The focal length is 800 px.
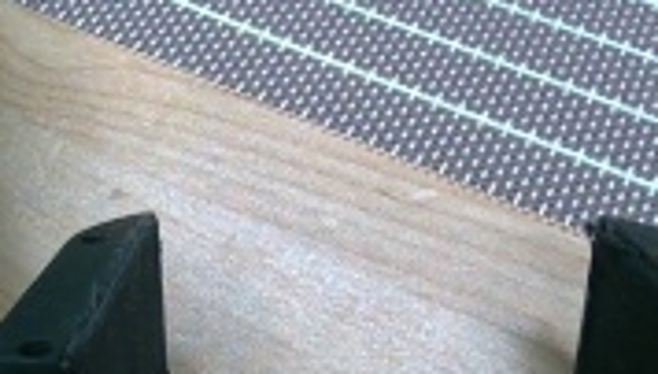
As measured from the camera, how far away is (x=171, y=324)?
10.9 cm

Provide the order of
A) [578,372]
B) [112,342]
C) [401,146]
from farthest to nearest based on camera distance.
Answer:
1. [401,146]
2. [578,372]
3. [112,342]

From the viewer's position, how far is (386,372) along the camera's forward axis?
0.347 ft

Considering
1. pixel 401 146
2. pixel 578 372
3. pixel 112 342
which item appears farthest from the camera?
pixel 401 146

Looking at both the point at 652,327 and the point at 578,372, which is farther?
the point at 578,372

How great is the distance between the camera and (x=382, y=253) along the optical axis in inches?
4.57

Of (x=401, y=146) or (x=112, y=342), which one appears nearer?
(x=112, y=342)

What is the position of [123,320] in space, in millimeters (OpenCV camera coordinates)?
(-21, 13, 79)

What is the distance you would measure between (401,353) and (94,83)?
0.219 feet

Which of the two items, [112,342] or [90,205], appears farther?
[90,205]

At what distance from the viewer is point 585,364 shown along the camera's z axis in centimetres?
10.2

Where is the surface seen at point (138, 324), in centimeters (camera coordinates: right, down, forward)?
(-2.0, 1.5, 8.4)

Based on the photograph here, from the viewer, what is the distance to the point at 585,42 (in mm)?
140

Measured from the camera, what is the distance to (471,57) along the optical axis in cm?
13.7

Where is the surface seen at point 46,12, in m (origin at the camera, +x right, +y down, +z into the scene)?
(-0.049, -0.030, 0.140)

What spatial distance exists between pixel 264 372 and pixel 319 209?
2.7 cm

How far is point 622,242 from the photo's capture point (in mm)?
88

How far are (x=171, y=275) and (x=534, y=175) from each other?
0.185ft

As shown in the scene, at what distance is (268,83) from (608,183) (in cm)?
5.6

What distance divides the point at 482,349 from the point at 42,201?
68mm

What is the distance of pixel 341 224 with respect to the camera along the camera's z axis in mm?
118

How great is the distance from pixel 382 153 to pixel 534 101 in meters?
0.03

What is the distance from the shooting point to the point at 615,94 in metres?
0.13
